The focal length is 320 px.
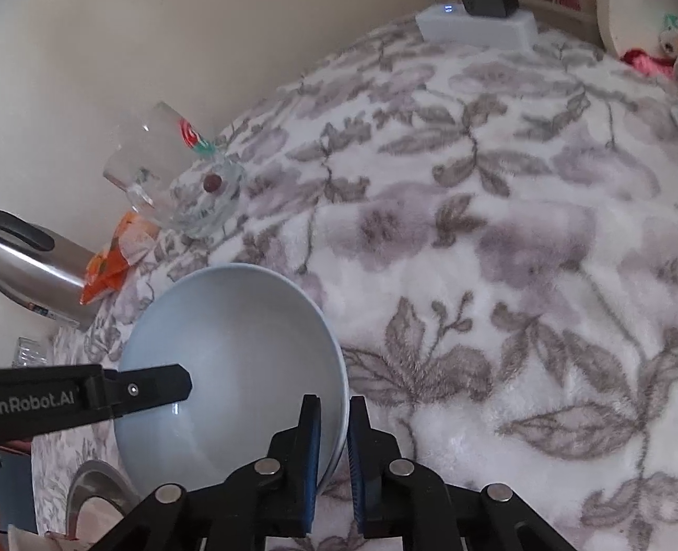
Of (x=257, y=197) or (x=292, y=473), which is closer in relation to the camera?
(x=292, y=473)

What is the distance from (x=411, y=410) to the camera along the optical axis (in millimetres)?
127

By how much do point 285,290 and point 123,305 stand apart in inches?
11.80

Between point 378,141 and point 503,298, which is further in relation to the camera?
point 378,141

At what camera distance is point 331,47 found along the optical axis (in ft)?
1.194

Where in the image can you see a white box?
(475,25)

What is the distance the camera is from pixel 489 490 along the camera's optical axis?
5.9cm

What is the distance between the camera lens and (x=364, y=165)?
209 millimetres

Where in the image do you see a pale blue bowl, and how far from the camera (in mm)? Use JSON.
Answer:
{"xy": [240, 349], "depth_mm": 146}

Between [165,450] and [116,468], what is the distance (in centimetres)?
19.2

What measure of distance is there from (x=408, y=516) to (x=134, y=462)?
0.128 meters

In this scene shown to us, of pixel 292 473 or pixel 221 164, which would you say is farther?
pixel 221 164

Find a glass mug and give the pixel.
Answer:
[166, 171]

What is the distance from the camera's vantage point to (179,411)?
0.141m

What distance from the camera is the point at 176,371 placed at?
0.437ft

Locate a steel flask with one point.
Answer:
[36,265]

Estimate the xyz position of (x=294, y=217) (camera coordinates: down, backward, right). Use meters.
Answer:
(-0.039, -0.214, -0.029)

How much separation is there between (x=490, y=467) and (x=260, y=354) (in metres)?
0.112

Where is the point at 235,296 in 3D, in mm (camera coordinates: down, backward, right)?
(9, -141, -47)

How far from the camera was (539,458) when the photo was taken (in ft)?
0.300

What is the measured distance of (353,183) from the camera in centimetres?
20.6
